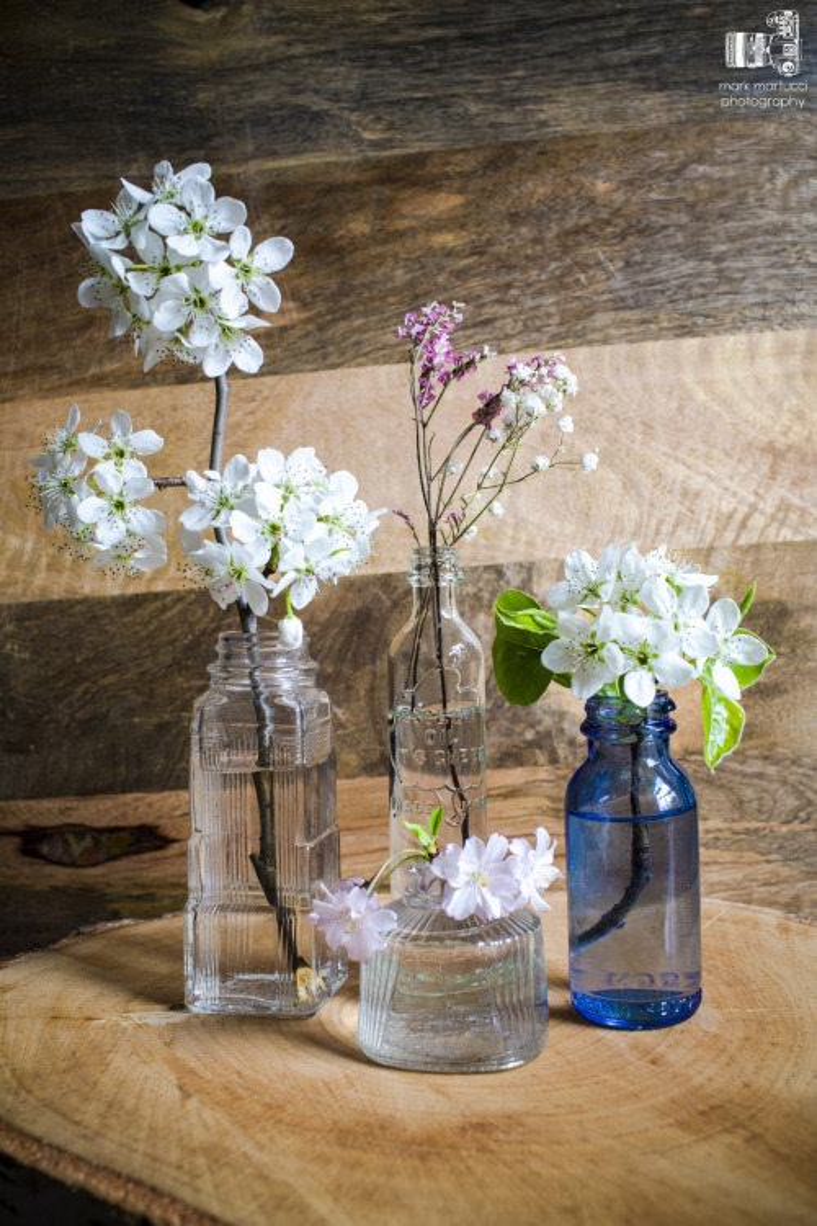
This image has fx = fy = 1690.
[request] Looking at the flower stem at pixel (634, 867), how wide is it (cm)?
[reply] 0.8 centimetres or so.
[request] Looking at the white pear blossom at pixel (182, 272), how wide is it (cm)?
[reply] 7.9 centimetres or so.
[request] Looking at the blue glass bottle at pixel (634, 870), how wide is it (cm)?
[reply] 4.7 centimetres or so.
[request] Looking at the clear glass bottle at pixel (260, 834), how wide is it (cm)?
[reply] 5.5 centimetres or so.
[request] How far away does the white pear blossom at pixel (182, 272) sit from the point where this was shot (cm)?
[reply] Roughly 60.9 centimetres from the viewpoint.
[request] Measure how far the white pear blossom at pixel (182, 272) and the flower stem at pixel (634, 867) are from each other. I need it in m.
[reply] I get 0.271 metres.
